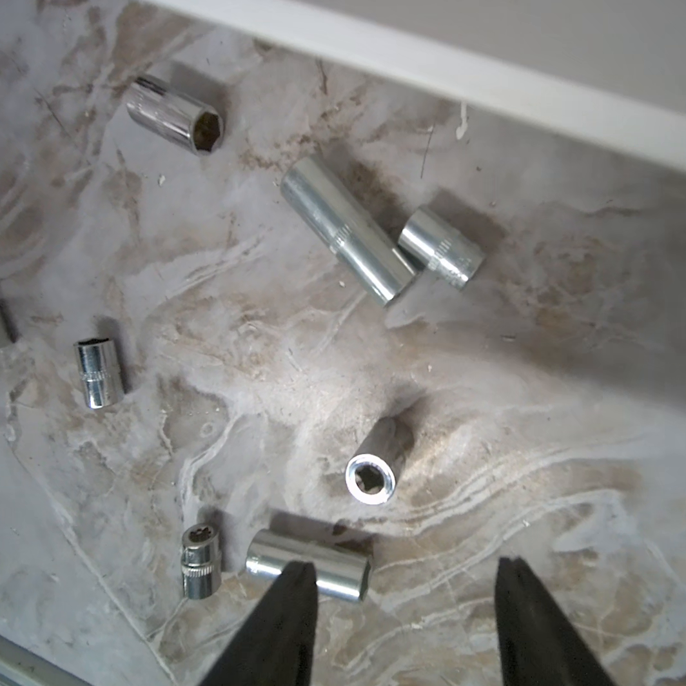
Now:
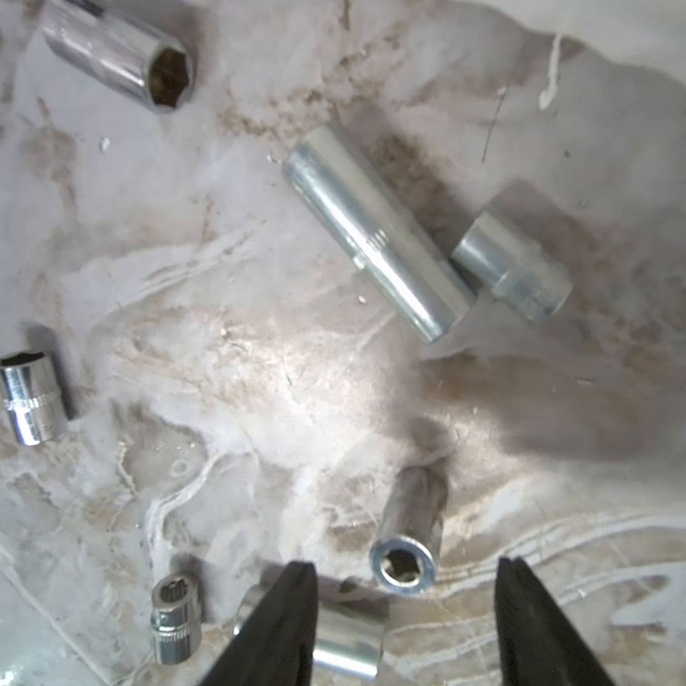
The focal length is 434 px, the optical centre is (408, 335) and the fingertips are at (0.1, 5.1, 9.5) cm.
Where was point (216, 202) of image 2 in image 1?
[237, 216]
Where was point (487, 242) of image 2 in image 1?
[419, 229]
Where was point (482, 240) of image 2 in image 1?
[416, 228]
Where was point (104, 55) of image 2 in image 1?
[165, 119]
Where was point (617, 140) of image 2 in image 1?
[512, 158]
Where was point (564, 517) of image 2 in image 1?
[505, 455]
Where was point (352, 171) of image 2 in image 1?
[326, 185]
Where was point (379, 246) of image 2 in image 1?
[345, 236]
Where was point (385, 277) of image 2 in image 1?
[351, 258]
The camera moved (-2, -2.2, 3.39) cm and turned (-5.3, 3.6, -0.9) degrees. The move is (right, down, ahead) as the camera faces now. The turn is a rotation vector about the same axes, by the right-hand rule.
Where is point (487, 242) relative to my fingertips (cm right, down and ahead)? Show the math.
Match in image 1: (419, 229)
Lens distortion: small
Without the rotation = (419, 229) rotated by (5.3, -3.6, 0.9) degrees = (394, 185)
Shift in x = 394 - 487 = -93 px
Pixels from centre = 394 - 408 = -14 px
Depth = (focal length * move right - pixels from centre * move ahead) / shift = (434 * (-2) - (-14) * 3.39) / (-93) = (-868 - (-47.46)) / (-93) = -820.54 / (-93) = 8.8 cm
Right of the camera = (x - centre x) * depth / focal length = (487 - 408) * 8.8 / 434 = 1.6 cm
Down from the camera = (y - centre y) * depth / focal length = (242 - 335) * 8.8 / 434 = -1.9 cm
From the fingertips = (right, down, depth) - fingertips = (1.6, -1.9, 8.8) - (0.1, 5.1, 9.5) = (1.5, -7.0, -0.7) cm
Is that point where the fingertips would close? no
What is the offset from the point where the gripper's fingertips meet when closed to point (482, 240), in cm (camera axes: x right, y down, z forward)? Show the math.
Match in image 1: (416, 228)
Lens distortion: small
Without the rotation = (416, 228) rotated by (5.3, -3.6, 0.9) degrees = (391, 184)
Shift in x = 391 - 482 = -91 px
Pixels from centre = 391 - 408 = -17 px
Depth = (focal length * move right - pixels from centre * move ahead) / shift = (434 * (-2) - (-17) * 3.39) / (-91) = (-868 - (-57.63)) / (-91) = -810.37 / (-91) = 8.9 cm
Right of the camera = (x - centre x) * depth / focal length = (482 - 408) * 8.9 / 434 = 1.5 cm
Down from the camera = (y - centre y) * depth / focal length = (240 - 335) * 8.9 / 434 = -1.9 cm
From the fingertips = (right, down, depth) - fingertips = (1.5, -1.9, 8.9) - (0.1, 5.1, 9.5) = (1.4, -7.0, -0.6) cm
Is that point where the fingertips would close? no
